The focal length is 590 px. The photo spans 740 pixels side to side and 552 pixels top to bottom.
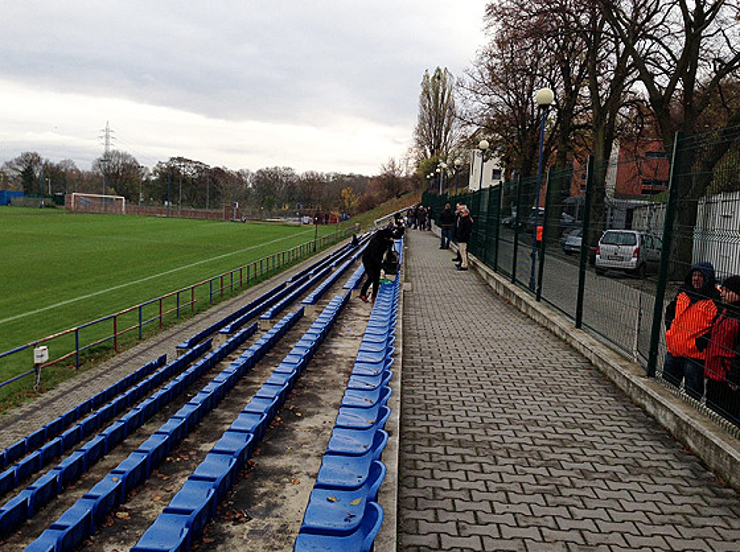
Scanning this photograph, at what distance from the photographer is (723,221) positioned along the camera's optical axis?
17.7ft

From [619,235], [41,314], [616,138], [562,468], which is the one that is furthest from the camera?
[616,138]

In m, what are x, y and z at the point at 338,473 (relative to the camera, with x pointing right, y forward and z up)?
(-0.22, 4.18, -1.41)

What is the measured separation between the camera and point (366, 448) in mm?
4612

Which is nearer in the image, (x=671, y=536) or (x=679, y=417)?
(x=671, y=536)

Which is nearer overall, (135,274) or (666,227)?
(666,227)

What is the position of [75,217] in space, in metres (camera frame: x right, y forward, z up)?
(-35.23, 69.70, 7.04)

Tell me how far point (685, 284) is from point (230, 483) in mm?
4787

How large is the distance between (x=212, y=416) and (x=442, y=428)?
3.03 meters

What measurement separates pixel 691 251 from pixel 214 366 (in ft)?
25.9

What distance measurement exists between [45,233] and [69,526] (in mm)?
49923

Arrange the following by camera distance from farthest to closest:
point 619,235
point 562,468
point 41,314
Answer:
point 41,314, point 619,235, point 562,468

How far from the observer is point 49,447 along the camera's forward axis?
727 cm

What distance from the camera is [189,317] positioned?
20.0 m

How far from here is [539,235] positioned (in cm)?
1265

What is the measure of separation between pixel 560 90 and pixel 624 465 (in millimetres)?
28739

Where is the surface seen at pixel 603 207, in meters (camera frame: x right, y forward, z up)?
(3.38, 8.54, 0.99)

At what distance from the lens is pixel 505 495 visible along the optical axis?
15.2 feet

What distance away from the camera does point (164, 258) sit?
36.7m

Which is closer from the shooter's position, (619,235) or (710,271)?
(710,271)

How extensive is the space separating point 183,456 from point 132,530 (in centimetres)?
150

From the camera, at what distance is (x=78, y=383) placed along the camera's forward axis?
41.2 ft

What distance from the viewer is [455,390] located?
7.28 meters
